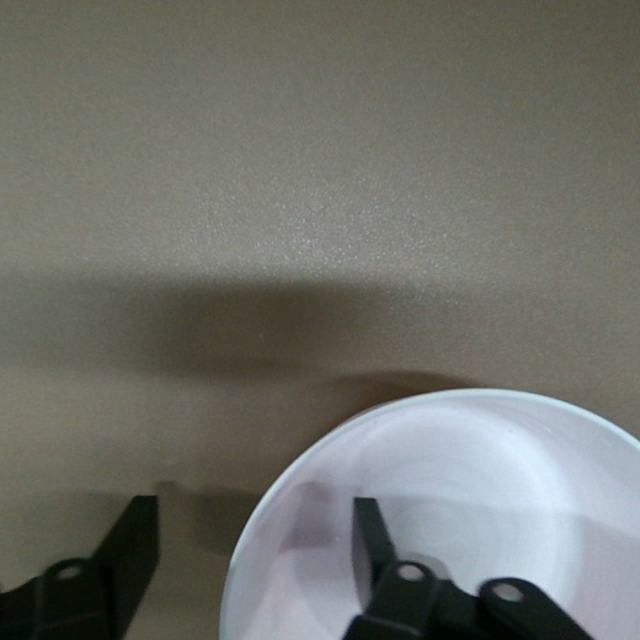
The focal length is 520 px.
Operator: Measure the sideways offset of the bowl near (498, 520) from the jaws. Round it.
Robot: To be in line with the bowl near (498, 520), the fingertips should slide 7 centimetres right.
Operator: The bowl near (498, 520) is how far from the camera? Round it.
Robot: The bowl near (498, 520) lies at roughly 15 centimetres from the camera.
